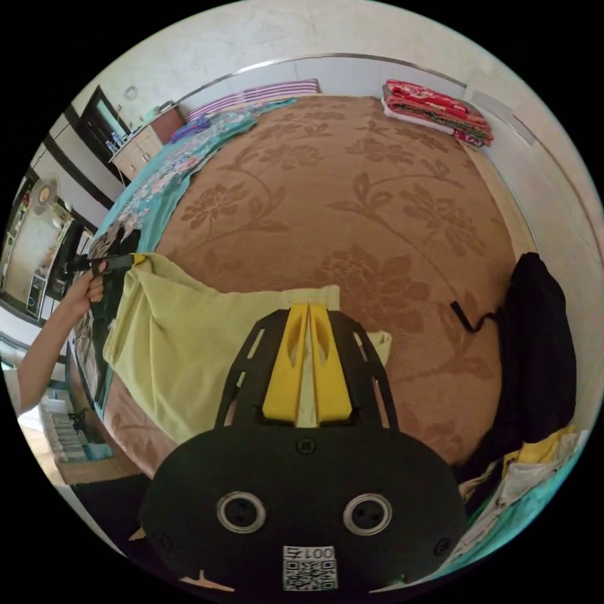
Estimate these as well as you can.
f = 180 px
Prompt: How far is it from the point at (245, 200) over to the point at (401, 189)?
a) 63.1 centimetres
b) 39.6 centimetres
Response: b

Prompt: How far is it from the point at (438, 270) over to the point at (433, 331)?
a) 21.0 centimetres
b) 37.5 centimetres
c) 67.0 centimetres
d) 11.8 centimetres
Response: d

Prompt: How far is it from the point at (195, 170) over to the point at (365, 163)?
a) 109.3 centimetres
b) 64.2 centimetres
Response: b

Prompt: what is distance of the point at (195, 170) to the camera
a) 110.1 centimetres
b) 51.0 centimetres
Response: b

Prompt: For this image, is the point at (319, 272) less than 73 centimetres away from the camera?
a) Yes
b) No
Response: a

